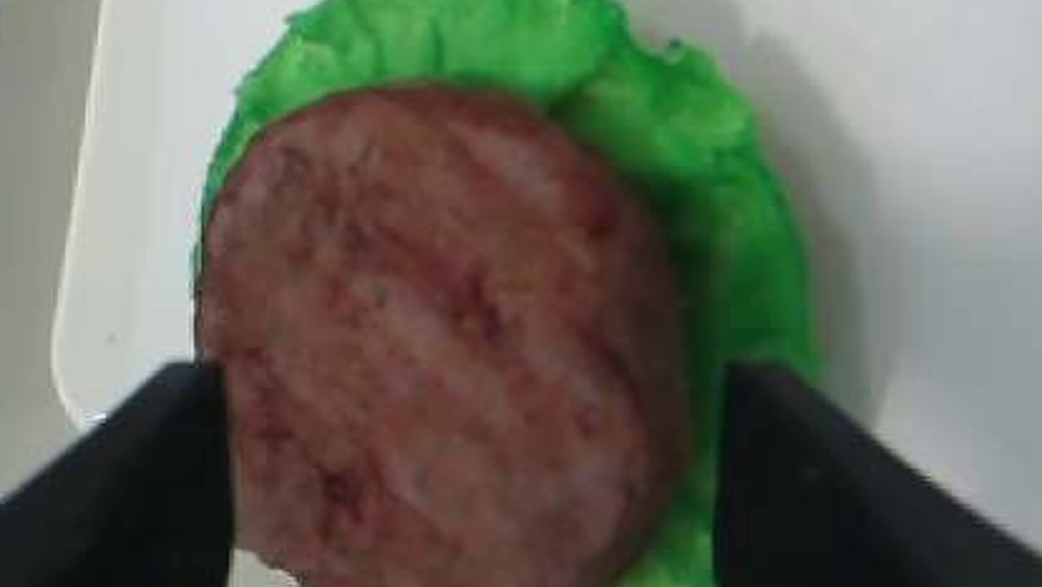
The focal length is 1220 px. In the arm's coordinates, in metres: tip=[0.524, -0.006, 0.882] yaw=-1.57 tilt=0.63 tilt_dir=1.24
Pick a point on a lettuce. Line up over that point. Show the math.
Lettuce: at (522, 23)
Where the gripper would land: (738, 291)
Gap right in the picture ≈ -0.038 m
Gap up in the picture ≈ 0.037 m
Picture right, in the arm's axes = (cos(yaw), sin(yaw)) = (cos(-1.57), sin(-1.57)) = (0.001, -1.000)
Picture up, in the arm's axes = (-sin(yaw), cos(yaw)) = (1.000, 0.001)
Move = gap right × picture right + gap up × picture up = -0.038 × (0.001, -1.000) + 0.037 × (1.000, 0.001) = (0.037, 0.038) m
Goal = tip + move = (0.524, -0.006) + (0.037, 0.038) = (0.561, 0.032) m
Distance to move = √(0.037² + 0.038²) = 0.053 m
Lined up to begin with (within 0.02 m)? 0.053 ≥ 0.02, so no
